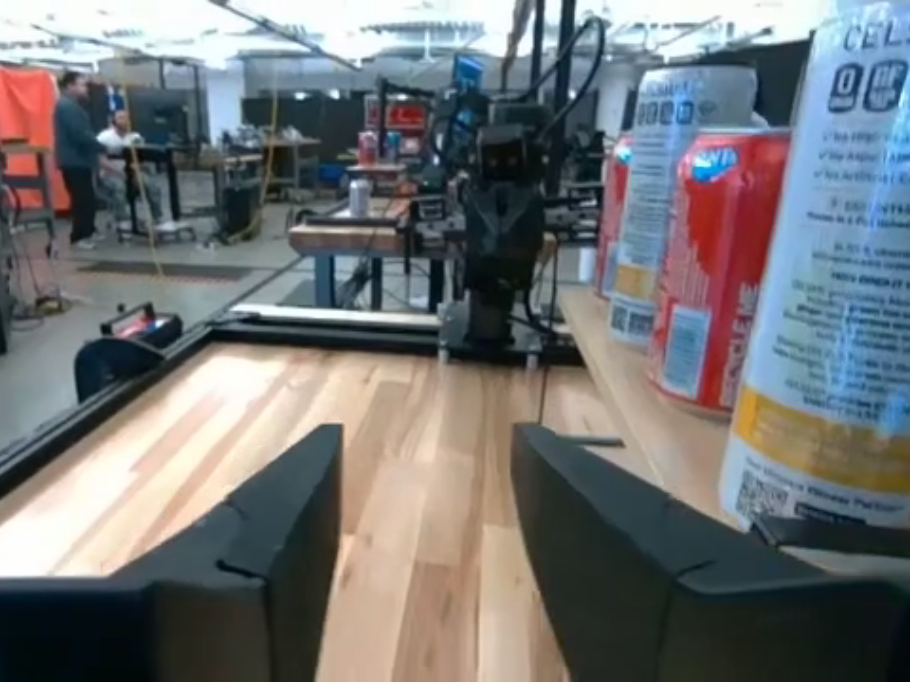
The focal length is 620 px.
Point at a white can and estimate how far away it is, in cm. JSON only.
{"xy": [855, 425], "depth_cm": 15.8}
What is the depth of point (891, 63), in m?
0.138
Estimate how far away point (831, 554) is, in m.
0.137
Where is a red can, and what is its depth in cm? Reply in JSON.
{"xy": [734, 163], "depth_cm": 23.9}
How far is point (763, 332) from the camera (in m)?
0.178
